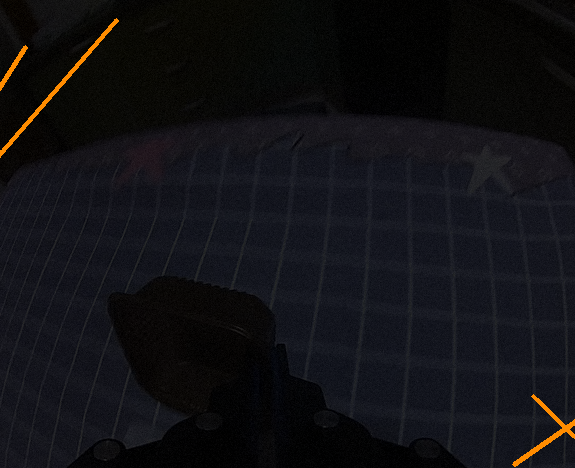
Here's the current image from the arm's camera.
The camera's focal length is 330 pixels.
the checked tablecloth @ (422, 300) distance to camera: 15.9 centimeters
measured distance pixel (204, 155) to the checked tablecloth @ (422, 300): 17.4 centimeters
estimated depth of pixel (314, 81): 151.4 centimeters
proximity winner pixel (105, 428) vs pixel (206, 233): Pixel (105, 428)
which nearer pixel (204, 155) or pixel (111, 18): Pixel (204, 155)
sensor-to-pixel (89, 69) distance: 107.7 centimeters
